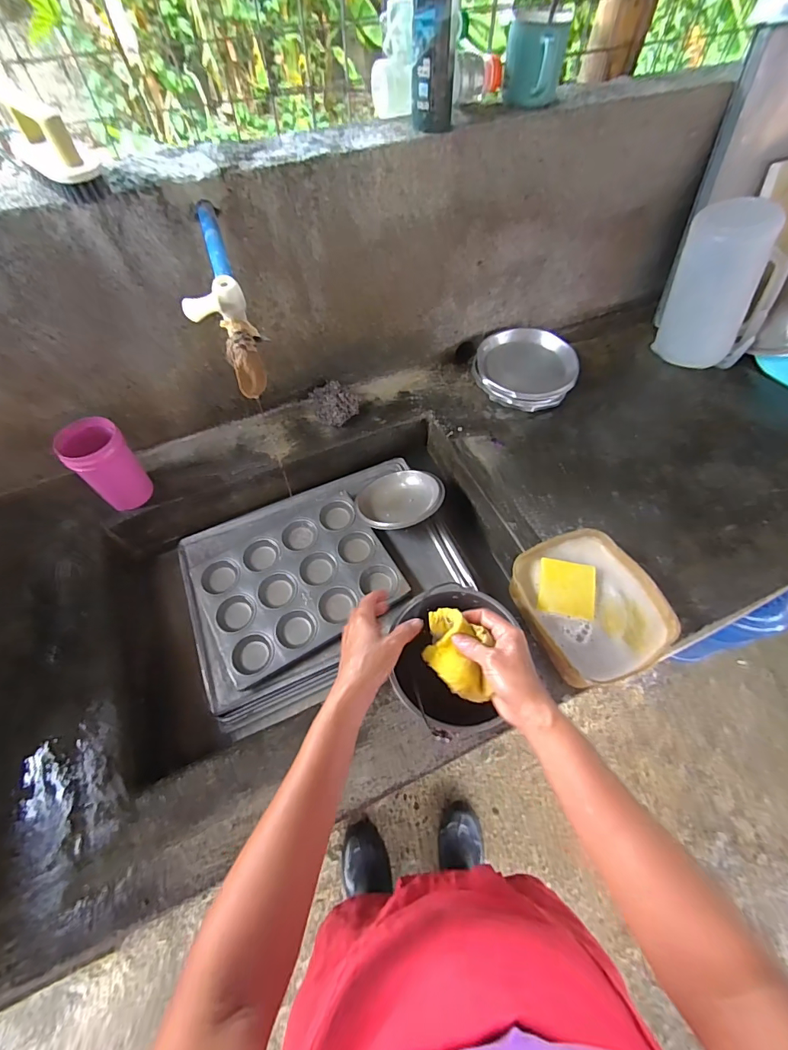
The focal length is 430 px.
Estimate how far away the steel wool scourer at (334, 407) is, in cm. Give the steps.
Edge pixels: (325, 382), (345, 425)
Real size ≈ 9.3 cm
Size in pixels = √((345 − 325)² + (425 − 382)²) = 47 px
Depth = focal length × real size / size in pixels = 430 × 9.3 / 47 = 85.1 cm
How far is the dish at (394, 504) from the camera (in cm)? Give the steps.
Edge pixels: (362, 518), (441, 482)
Real size ≈ 16.3 cm
Size in pixels = √((441 − 362)² + (518 − 482)²) = 87 px
Depth = focal length × real size / size in pixels = 430 × 16.3 / 87 = 80.6 cm
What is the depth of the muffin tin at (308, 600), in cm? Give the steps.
Edge pixels: (203, 637), (375, 533)
Real size ≈ 35.1 cm
Size in pixels = √((375 − 203)² + (637 − 533)²) = 201 px
Depth = focal length × real size / size in pixels = 430 × 35.1 / 201 = 75.1 cm
